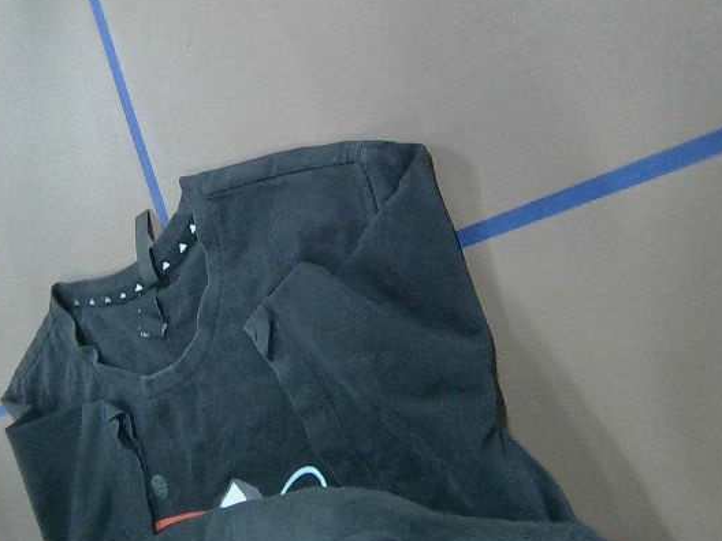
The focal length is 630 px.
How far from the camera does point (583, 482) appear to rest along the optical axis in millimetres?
314

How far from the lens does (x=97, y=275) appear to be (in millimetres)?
500

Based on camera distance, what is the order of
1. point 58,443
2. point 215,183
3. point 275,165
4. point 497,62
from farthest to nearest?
point 58,443 → point 215,183 → point 275,165 → point 497,62

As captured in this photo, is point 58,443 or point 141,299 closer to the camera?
point 141,299

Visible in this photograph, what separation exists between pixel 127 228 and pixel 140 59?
12.4 cm

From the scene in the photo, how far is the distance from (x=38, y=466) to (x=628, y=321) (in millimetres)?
496

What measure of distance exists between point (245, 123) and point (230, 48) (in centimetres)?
4.9

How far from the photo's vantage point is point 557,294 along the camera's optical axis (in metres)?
0.309

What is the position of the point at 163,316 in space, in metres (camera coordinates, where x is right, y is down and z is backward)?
(-0.144, 0.033, -0.461)

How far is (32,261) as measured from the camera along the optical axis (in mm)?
545

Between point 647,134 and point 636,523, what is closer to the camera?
point 647,134

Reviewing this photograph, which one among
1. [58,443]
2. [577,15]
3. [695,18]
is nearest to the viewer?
[695,18]

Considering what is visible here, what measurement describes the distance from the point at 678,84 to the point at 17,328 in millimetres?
554

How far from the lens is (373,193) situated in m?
0.344

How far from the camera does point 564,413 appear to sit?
12.38 inches

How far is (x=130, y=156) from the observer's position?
46.3 cm

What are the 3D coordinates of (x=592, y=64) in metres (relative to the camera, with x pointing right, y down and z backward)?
(0.107, -0.095, -0.289)

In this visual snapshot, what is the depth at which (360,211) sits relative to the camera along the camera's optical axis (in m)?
0.352

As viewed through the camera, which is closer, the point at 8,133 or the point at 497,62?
the point at 497,62

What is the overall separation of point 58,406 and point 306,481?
0.820 ft

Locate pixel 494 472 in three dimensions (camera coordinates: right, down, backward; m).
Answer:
(0.070, 0.105, -0.334)

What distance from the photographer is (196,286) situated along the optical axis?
0.439 metres

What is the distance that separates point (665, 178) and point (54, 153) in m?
0.453
